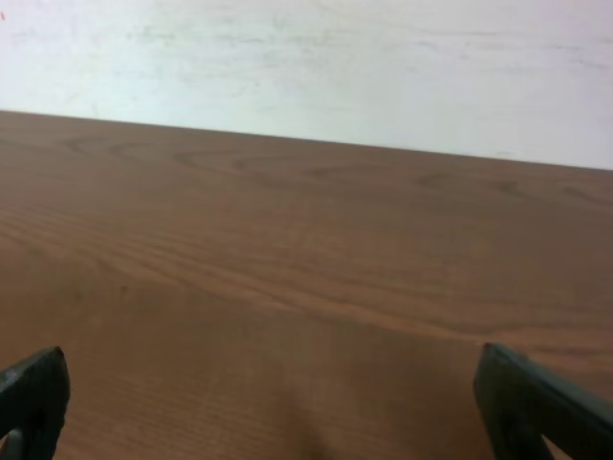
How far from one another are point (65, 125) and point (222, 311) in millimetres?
545

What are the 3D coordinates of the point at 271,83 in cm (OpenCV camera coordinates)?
(-5.2, -21.4, 60.2)

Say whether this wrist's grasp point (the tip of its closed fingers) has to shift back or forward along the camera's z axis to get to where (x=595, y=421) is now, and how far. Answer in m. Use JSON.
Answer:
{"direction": "back", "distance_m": 0.026}

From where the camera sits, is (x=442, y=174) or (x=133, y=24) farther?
(x=133, y=24)

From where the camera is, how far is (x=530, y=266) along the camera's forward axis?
0.401m

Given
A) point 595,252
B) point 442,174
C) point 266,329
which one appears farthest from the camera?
point 442,174

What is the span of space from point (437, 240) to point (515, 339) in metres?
0.127

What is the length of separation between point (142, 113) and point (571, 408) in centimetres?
73.3

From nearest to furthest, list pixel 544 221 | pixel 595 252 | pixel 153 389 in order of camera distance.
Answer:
pixel 153 389 < pixel 595 252 < pixel 544 221

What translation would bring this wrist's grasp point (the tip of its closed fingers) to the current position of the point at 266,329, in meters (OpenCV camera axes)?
(-0.023, 0.043, 0.231)

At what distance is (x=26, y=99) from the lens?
0.731m

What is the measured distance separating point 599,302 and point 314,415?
0.262 m

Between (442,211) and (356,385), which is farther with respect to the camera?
(442,211)

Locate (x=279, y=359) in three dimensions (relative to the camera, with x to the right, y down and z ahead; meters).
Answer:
(-0.021, 0.095, 0.302)

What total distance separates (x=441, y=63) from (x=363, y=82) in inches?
3.90

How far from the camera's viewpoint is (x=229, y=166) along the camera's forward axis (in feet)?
1.825

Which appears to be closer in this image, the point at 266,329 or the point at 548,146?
the point at 266,329

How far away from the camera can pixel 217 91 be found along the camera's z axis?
24.78 inches

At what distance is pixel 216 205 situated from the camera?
1.555 feet

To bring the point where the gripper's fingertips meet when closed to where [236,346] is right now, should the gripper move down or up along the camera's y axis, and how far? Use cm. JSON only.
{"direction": "down", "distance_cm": 5.4}

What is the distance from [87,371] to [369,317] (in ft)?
0.713

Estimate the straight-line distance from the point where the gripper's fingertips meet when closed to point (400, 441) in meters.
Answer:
0.199

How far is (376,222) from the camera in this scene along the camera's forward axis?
1.482 ft

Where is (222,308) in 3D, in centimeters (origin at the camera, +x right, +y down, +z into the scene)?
(-7.0, 6.5, 34.0)

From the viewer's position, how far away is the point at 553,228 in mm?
454

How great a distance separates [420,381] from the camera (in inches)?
11.54

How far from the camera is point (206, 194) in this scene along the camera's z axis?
0.493 meters
